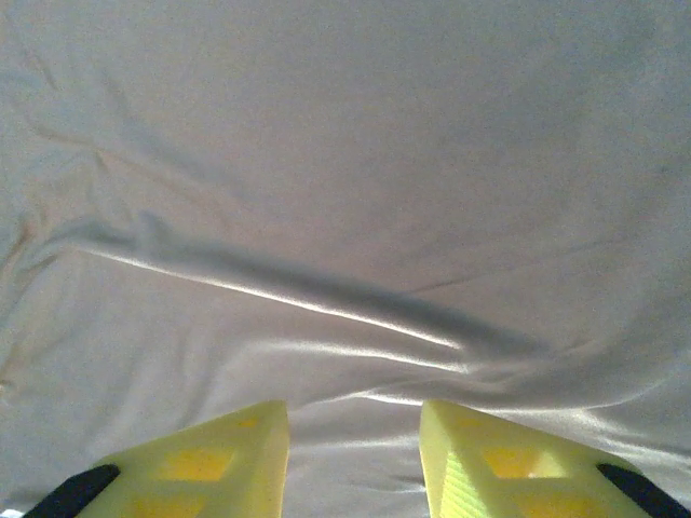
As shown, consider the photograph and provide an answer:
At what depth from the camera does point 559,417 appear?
0.530 feet

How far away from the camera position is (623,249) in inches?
5.29

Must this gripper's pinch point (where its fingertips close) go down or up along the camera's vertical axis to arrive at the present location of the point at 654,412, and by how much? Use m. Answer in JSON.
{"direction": "down", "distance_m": 0.018}

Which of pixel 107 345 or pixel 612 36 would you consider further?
pixel 107 345

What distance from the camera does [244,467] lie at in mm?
63

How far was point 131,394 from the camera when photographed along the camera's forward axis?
260 millimetres

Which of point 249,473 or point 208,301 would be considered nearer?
point 249,473

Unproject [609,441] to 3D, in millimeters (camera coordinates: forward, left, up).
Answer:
(158, -99, -67)

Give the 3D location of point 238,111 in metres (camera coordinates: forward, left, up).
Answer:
(0.168, 0.044, 0.061)

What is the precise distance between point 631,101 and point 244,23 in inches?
5.18

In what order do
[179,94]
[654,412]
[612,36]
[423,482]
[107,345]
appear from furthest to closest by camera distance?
[107,345]
[423,482]
[179,94]
[654,412]
[612,36]

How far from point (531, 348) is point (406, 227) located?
0.07 meters

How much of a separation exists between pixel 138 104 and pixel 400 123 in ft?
0.39

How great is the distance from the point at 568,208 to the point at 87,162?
215mm

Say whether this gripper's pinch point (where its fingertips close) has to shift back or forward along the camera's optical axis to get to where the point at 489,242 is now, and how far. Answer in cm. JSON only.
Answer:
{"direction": "forward", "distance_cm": 5.6}

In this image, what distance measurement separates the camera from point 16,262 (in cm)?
25.9

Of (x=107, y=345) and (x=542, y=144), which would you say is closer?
(x=542, y=144)

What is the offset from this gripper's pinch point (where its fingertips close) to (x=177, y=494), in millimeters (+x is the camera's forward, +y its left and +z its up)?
(-35, 25, 3)

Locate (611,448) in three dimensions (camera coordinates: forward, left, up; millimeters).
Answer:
(158, -100, -70)

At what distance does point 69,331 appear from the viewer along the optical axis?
0.26 meters

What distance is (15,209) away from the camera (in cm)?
24.1

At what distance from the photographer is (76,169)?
21.2 centimetres

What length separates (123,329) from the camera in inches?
9.51

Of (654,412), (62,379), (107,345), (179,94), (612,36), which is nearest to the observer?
(612,36)

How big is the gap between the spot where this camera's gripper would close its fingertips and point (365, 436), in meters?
0.12

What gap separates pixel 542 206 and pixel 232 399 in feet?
0.59

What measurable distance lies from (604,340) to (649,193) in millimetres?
52
